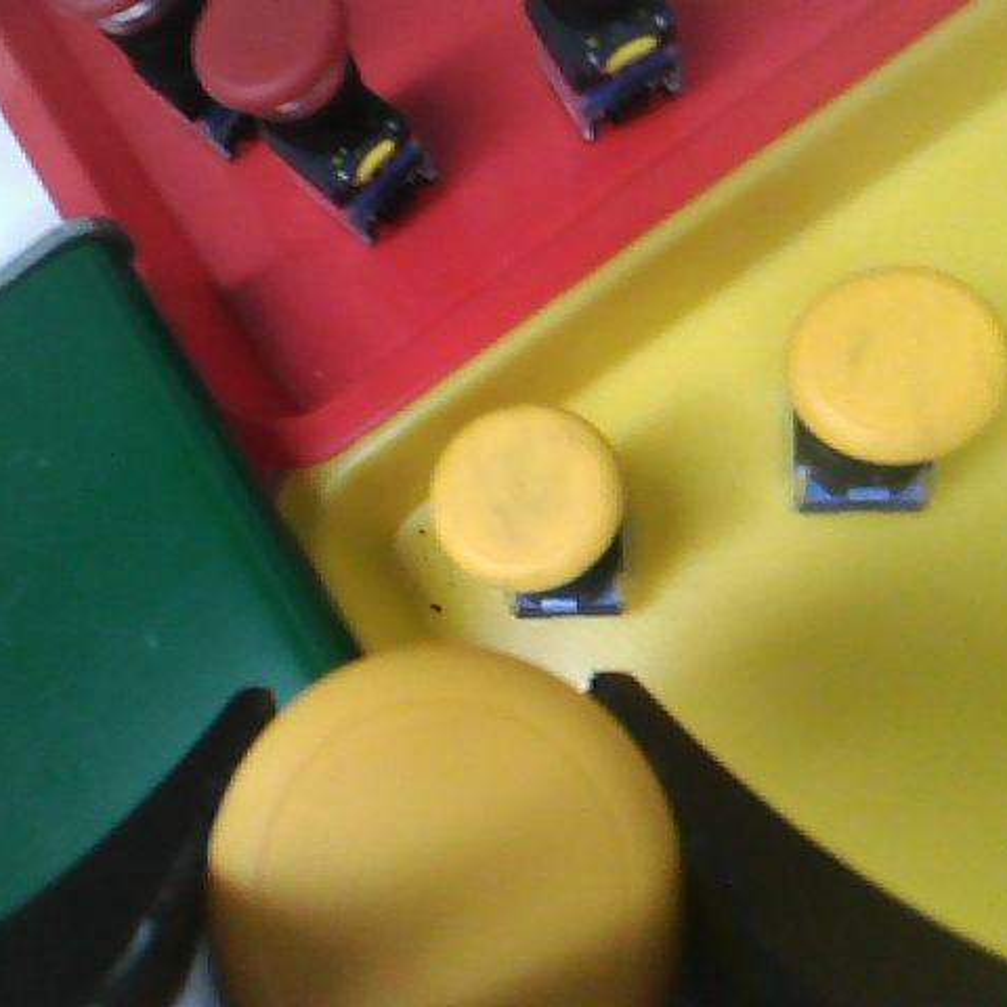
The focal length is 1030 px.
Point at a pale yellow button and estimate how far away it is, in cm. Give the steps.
Location: (525, 483)
Edge pixels: (431, 498), (622, 498)
Apparent size = 622 - 431 = 191 px
Actual size: about 3.7 cm
Depth = focal length * actual size / apparent size = 1030 * 3.7 / 191 = 20.0 cm
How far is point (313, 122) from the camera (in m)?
0.266
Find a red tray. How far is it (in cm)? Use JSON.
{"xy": [315, 330], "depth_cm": 30.4}
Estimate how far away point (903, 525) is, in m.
0.256
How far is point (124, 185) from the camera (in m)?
0.316
